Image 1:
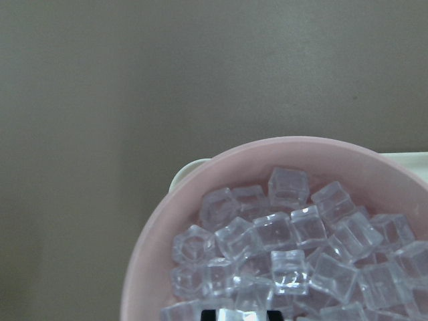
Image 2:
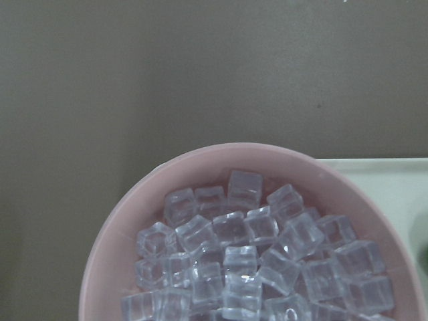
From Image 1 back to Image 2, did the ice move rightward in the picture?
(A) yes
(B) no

B

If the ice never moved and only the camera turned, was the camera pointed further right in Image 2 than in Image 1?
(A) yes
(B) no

A

